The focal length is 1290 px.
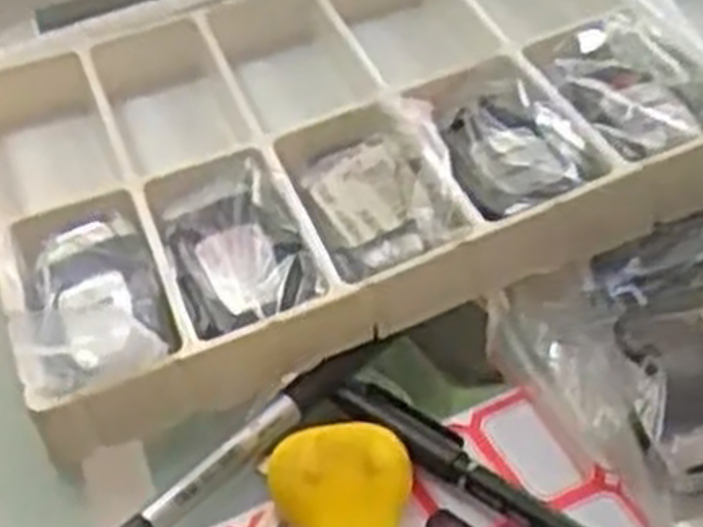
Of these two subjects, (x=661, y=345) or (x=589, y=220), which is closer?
(x=661, y=345)

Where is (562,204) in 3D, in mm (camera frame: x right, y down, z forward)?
(62, -17, 383)

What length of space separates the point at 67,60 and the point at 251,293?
149 mm

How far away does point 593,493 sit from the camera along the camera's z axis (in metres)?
0.363

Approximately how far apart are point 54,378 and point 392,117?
0.146m

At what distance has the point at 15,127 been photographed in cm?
48.9

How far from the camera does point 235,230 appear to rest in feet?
1.344

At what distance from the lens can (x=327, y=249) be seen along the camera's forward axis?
1.306ft

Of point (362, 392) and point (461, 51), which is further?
point (461, 51)

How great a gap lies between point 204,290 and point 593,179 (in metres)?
0.121

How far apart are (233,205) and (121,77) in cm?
11.3

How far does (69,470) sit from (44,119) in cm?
16.7

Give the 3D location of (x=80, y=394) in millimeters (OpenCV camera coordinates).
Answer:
(-78, 38, 364)

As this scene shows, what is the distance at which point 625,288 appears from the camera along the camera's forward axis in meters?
0.384

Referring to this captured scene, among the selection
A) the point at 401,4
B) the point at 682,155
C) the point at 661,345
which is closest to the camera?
the point at 661,345

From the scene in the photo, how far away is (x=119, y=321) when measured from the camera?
0.376 meters

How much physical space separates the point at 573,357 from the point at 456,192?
0.061 m

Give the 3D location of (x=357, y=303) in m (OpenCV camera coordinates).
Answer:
(0.002, 0.012, 0.378)

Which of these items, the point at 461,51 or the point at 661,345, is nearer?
the point at 661,345

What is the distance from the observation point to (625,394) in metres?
0.355

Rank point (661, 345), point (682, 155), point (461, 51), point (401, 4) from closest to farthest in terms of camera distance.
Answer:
point (661, 345), point (682, 155), point (461, 51), point (401, 4)

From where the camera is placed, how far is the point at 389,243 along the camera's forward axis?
15.47 inches

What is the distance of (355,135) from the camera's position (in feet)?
1.449
